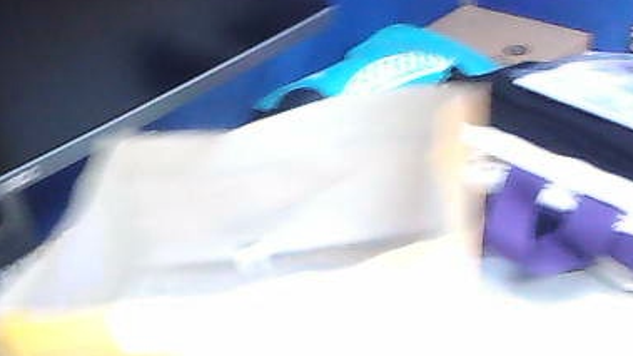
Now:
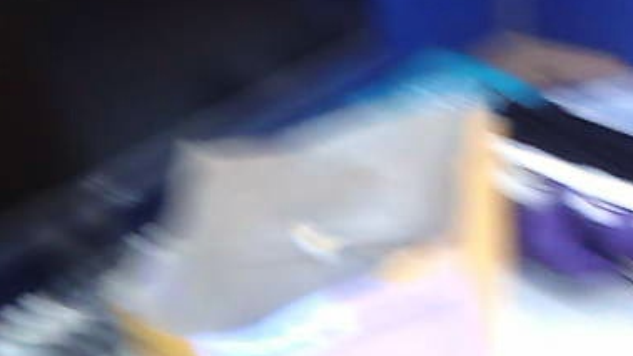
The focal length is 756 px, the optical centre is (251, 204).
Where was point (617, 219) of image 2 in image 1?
[592, 214]
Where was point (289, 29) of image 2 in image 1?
out of view
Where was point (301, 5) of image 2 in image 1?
out of view
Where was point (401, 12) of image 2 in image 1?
out of view
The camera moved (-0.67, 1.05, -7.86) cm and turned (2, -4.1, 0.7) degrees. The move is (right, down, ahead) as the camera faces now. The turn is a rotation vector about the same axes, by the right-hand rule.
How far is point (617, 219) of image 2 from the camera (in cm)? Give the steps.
Match in image 1: (592, 214)
Lens distortion: small
Without the rotation = (592, 214) rotated by (-2, 4.1, -0.7) degrees = (660, 237)
Disparity in x = 660 - 617 = 43 px
Pixels from centre = 660 - 251 = 409 px
Depth = (focal length · move right - pixels from centre · move ahead) / disparity = (756 · (-0.67) - 409 · (-7.86)) / 43 = (-506.52 - (-3214.74)) / 43 = 2708.22 / 43 = 63.0 cm
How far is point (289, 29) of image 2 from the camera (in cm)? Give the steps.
Match in image 1: out of view, so can't triangulate
Depth by eye ≈ 63.8 cm
